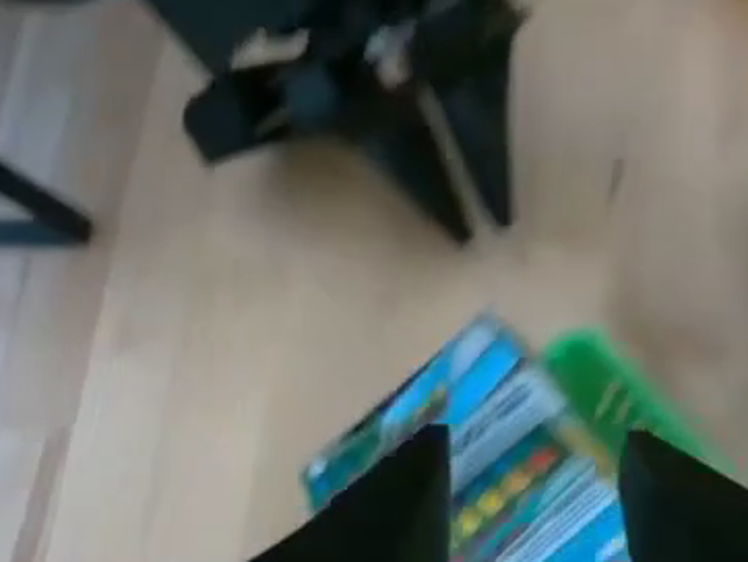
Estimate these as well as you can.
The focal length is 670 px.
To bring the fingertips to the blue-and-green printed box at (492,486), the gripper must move 0.4 cm left, 3.4 cm down and 4.6 cm forward.
